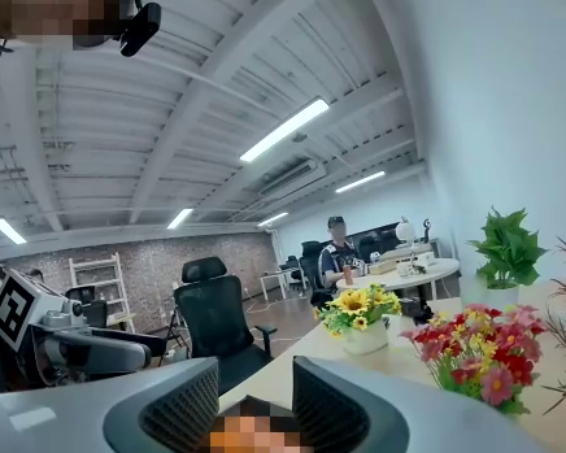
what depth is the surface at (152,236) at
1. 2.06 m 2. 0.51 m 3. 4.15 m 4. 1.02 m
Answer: 3. 4.15 m
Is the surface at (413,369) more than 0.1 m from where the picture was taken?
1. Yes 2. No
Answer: 1. Yes
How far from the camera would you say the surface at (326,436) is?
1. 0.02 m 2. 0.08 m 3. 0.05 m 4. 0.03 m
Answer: 3. 0.05 m
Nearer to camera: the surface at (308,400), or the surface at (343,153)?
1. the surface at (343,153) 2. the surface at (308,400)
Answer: 2. the surface at (308,400)
